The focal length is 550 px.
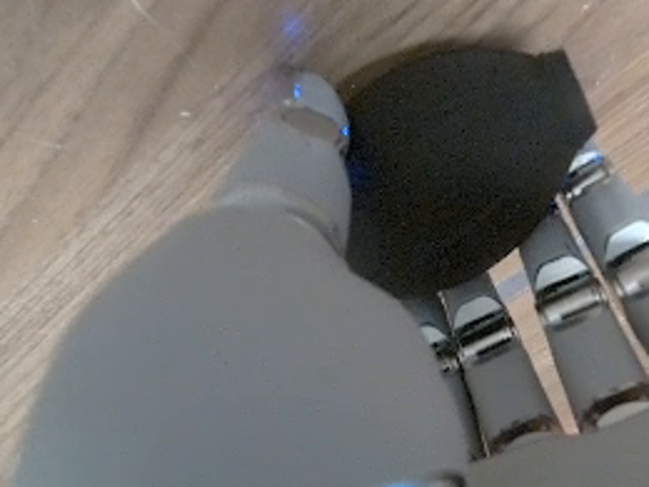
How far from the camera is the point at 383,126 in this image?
13.3 cm

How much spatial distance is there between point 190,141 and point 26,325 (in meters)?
0.10

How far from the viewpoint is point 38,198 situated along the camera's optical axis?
0.17m

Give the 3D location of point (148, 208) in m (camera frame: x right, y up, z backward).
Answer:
(-0.049, 0.008, -0.181)

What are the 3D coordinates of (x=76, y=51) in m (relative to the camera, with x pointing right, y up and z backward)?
(-0.052, 0.038, -0.144)

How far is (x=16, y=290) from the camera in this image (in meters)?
0.20

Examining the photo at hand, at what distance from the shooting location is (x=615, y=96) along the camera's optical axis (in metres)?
0.17

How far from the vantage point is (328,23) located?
0.14 metres

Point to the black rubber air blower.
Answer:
[458, 161]

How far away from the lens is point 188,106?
0.516 ft

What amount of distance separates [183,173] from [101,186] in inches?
0.85

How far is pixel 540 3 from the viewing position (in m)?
0.14

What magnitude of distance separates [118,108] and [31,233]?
2.04 inches

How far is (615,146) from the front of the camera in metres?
0.19

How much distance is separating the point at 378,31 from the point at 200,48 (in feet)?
0.14
